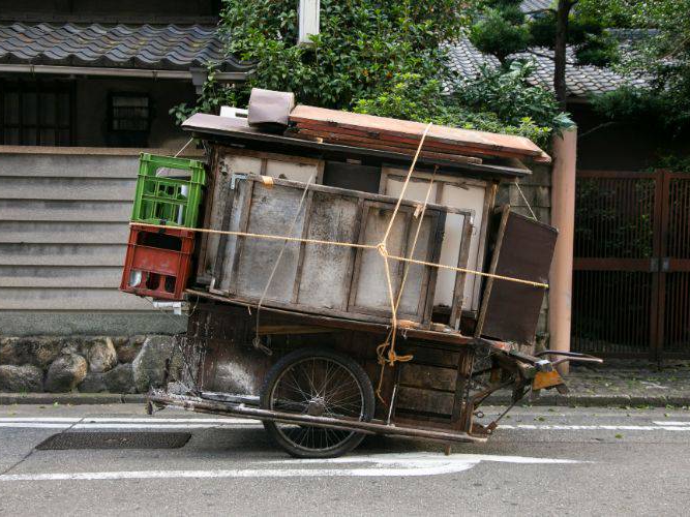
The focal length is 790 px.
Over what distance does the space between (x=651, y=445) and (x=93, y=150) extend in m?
7.38

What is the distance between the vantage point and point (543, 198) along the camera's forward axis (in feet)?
35.3

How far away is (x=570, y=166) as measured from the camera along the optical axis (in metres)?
10.7

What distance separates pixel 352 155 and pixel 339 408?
213 centimetres

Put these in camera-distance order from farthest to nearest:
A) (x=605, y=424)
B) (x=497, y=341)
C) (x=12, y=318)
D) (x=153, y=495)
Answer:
(x=12, y=318) > (x=605, y=424) > (x=497, y=341) > (x=153, y=495)

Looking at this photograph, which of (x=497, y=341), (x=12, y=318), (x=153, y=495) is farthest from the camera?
(x=12, y=318)

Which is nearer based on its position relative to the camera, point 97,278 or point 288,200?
point 288,200

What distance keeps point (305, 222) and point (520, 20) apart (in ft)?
32.1

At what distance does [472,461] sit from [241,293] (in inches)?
94.1

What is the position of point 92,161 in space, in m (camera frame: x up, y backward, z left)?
(1.24, -10.19, 3.24)

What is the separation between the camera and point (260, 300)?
6222mm

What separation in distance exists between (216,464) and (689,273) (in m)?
8.15

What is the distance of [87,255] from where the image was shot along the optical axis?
403 inches

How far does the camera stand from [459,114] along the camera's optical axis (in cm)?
1065

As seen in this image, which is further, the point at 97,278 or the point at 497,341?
the point at 97,278

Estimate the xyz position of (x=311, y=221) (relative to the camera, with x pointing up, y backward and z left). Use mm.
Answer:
(289, -6236, 260)

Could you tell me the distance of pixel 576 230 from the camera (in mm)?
11555

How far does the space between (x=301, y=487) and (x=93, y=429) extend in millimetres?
3017

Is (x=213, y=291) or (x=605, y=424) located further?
(x=605, y=424)

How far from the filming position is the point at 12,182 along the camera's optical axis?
10.2 metres

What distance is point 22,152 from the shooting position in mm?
10120

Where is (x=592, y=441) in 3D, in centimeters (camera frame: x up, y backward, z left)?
(-176, -764, -238)

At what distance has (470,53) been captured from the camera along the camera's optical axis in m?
18.8
